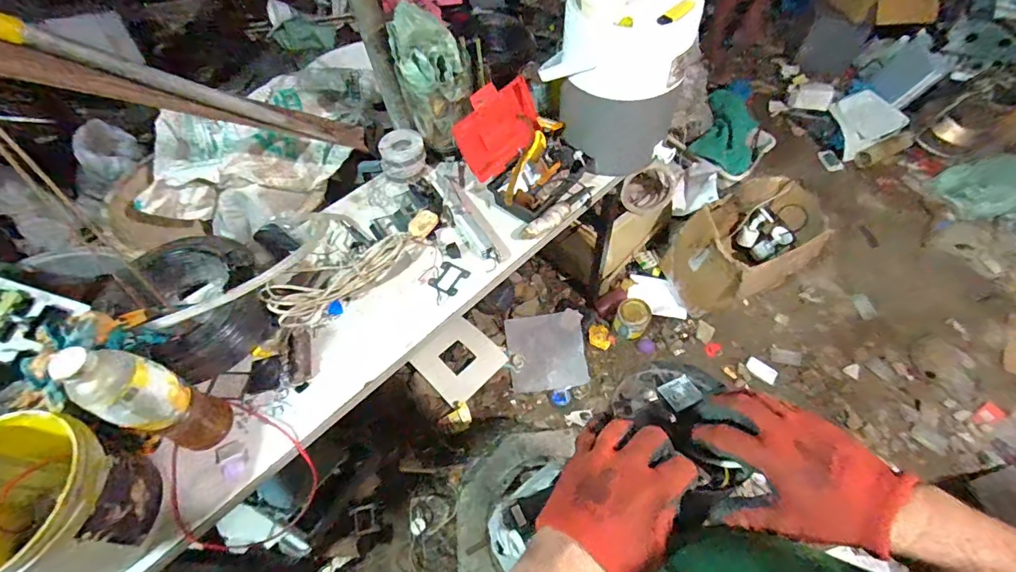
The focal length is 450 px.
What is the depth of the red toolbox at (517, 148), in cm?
89.9
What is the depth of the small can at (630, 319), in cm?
145.4
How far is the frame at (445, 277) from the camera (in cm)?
85.1
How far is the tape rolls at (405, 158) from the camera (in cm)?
96.8
